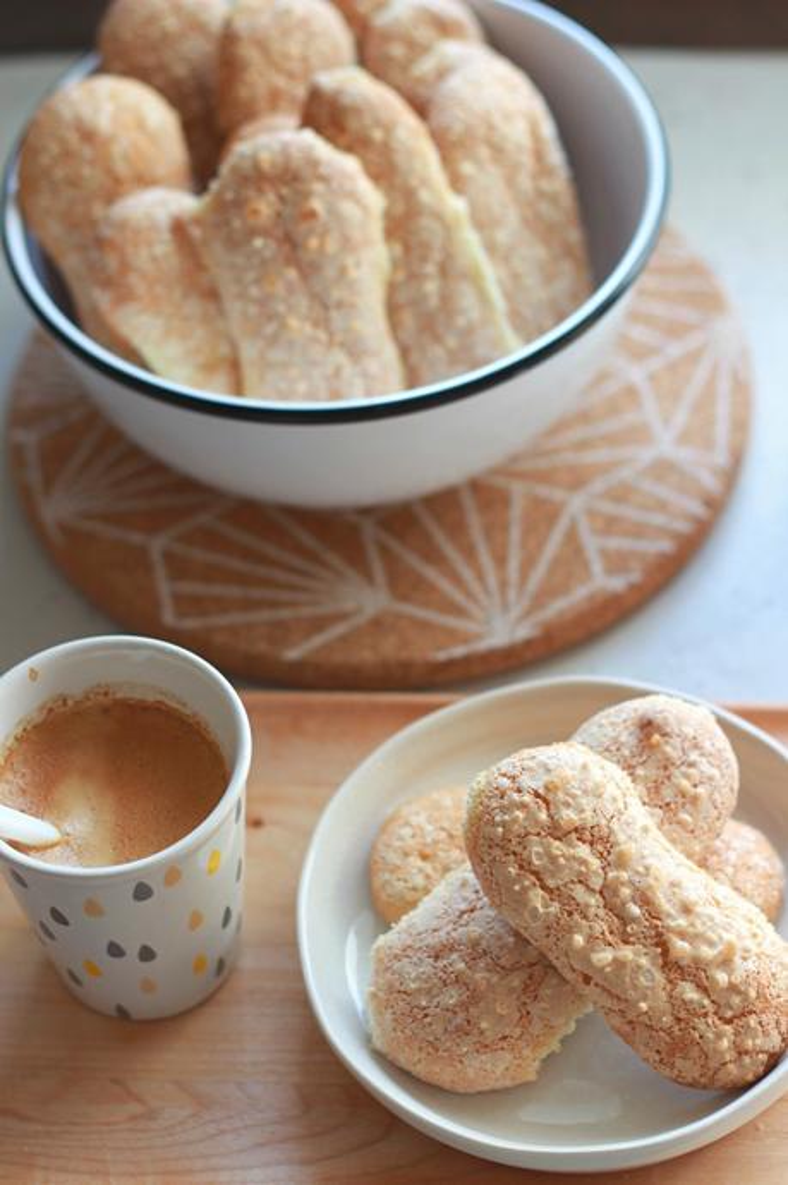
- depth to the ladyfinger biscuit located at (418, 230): 60.3cm
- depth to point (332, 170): 59.2cm
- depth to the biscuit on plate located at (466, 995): 50.4cm
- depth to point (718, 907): 50.2cm
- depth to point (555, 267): 63.0cm
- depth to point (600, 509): 64.5cm
